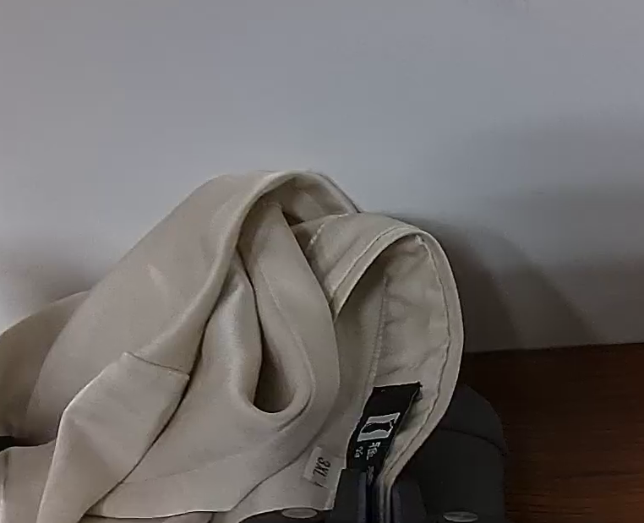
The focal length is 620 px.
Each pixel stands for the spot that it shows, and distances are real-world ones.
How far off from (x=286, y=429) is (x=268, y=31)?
4.32 inches

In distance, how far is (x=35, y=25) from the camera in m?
0.18

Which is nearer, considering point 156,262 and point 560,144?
point 560,144

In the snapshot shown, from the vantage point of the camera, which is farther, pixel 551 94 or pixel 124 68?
pixel 124 68

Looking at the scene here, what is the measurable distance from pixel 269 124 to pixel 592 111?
9.9cm

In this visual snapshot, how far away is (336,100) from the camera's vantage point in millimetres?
185

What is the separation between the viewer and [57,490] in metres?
0.17

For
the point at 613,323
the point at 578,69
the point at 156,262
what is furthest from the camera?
the point at 613,323

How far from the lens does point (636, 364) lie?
8.97 inches

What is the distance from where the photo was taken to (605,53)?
5.79 inches

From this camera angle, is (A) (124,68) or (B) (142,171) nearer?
(A) (124,68)

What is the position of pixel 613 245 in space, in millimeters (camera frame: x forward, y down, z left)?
(200, -7, -99)

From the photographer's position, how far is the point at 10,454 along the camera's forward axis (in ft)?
0.79

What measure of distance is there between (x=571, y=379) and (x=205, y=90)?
17.7cm

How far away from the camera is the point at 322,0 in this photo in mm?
159

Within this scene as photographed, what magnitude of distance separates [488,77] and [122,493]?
0.16 metres

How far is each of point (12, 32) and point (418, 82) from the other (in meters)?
0.14

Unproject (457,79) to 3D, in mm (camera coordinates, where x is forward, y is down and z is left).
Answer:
(168, -51, -37)

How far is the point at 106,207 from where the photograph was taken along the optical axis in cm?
25.6

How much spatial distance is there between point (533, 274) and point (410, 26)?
0.11 metres

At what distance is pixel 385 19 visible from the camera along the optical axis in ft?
0.52

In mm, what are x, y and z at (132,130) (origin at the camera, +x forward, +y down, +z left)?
(215, -47, 68)

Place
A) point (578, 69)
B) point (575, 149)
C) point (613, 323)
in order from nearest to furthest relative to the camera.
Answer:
point (578, 69), point (575, 149), point (613, 323)
